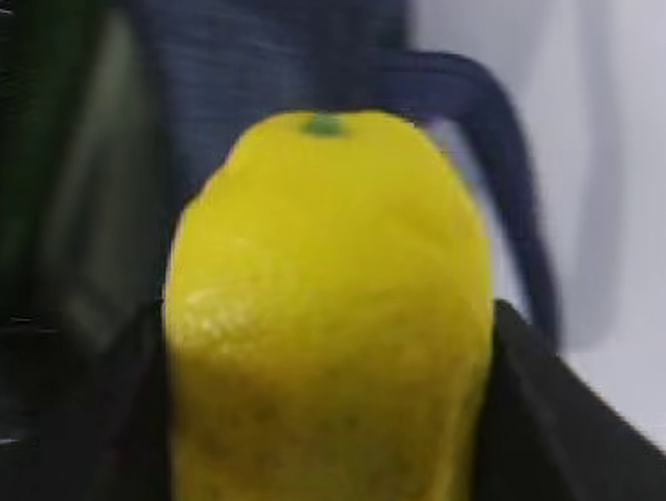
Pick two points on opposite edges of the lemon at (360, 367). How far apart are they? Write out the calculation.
Real size ~ 3.6 cm
Edges: (170, 367), (488, 367)
Apparent size = 488 - 170 = 318 px
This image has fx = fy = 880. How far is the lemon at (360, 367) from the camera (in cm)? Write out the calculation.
Depth = focal length * real size / apparent size = 880 * 3.6 / 318 = 10.0 cm
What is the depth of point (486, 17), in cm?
28.8
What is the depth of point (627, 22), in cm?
26.7
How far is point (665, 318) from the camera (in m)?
0.266
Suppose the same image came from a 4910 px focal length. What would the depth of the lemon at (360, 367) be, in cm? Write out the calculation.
Depth = focal length * real size / apparent size = 4910 * 3.6 / 318 = 55.6 cm
